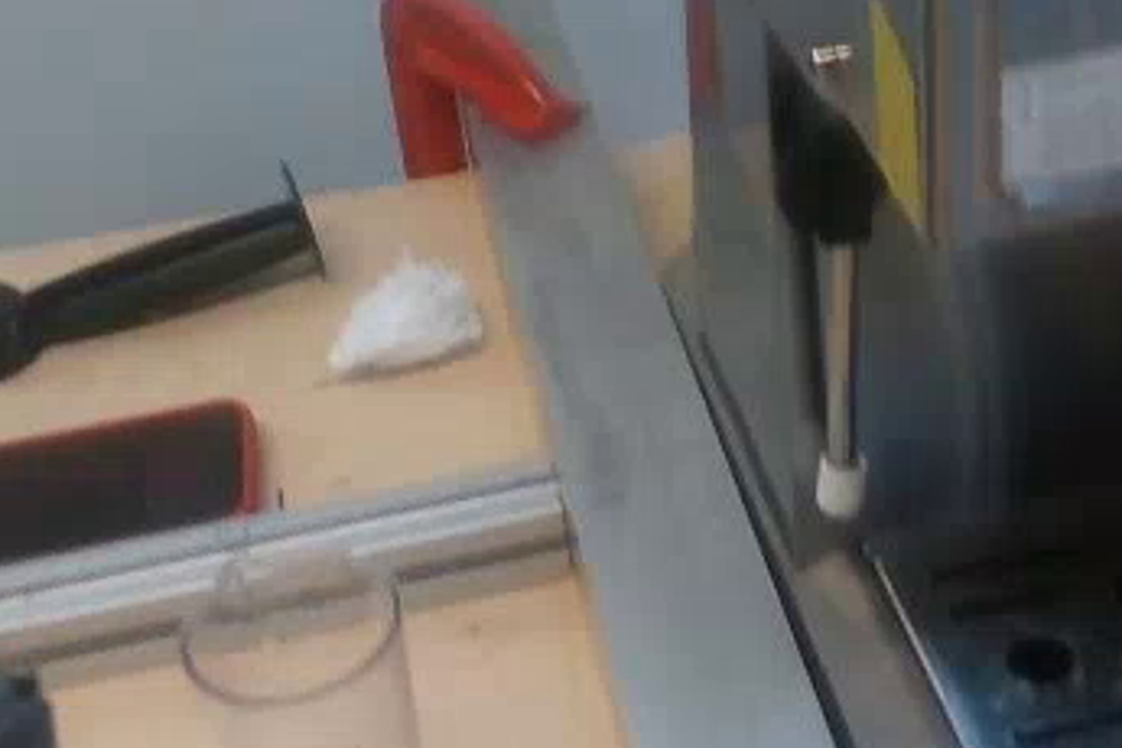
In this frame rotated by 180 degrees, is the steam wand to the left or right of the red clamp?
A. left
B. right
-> A
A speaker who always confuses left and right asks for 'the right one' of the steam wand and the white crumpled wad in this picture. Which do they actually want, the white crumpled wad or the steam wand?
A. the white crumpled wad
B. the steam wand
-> A
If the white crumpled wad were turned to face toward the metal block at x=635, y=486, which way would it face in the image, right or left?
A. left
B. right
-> B
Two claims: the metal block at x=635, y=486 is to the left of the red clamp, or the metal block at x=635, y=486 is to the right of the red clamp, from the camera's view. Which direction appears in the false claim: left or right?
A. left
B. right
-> A
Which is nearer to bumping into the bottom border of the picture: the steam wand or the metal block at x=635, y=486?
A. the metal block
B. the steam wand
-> A
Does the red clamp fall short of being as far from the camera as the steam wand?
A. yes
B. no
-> B
